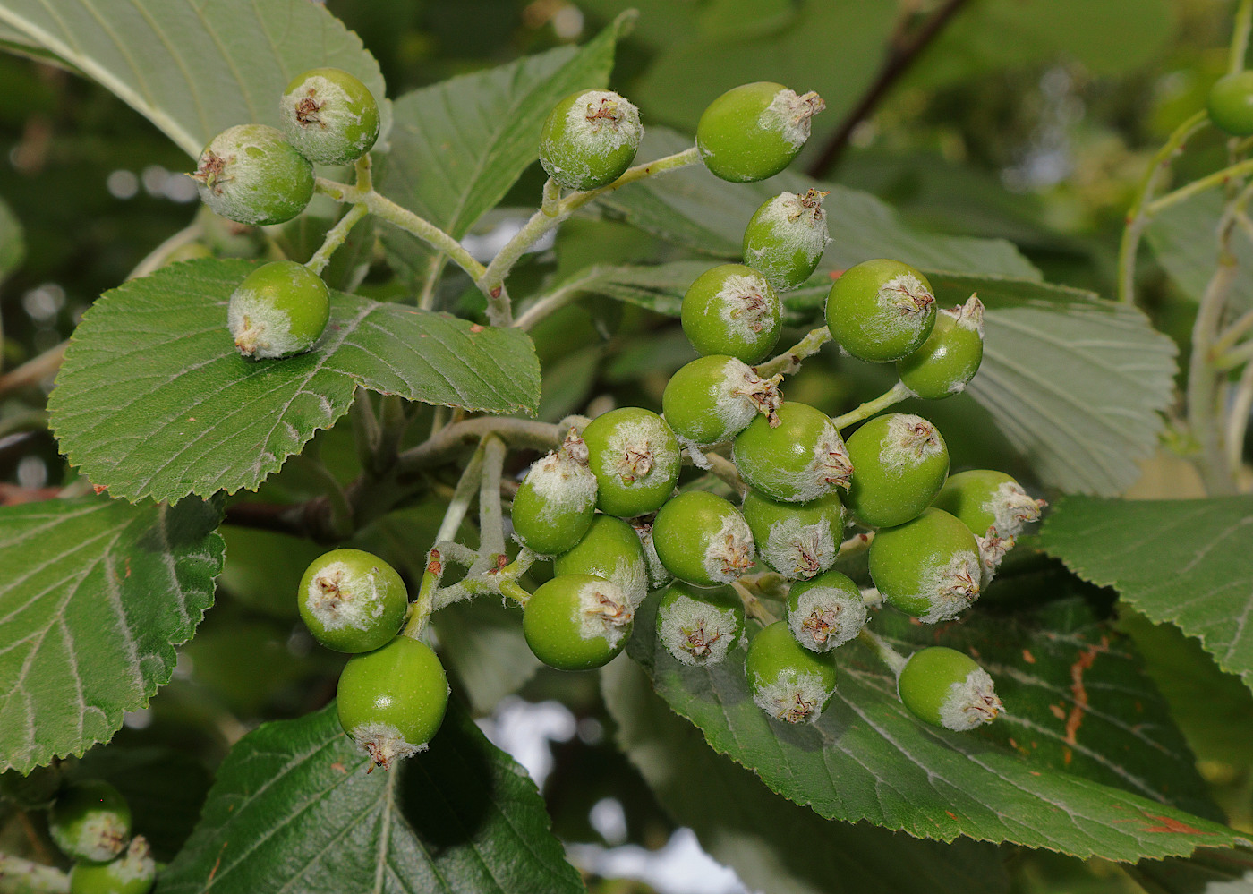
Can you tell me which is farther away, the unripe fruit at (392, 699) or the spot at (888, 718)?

Probably the spot at (888, 718).

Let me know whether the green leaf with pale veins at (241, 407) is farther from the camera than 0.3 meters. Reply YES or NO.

NO.

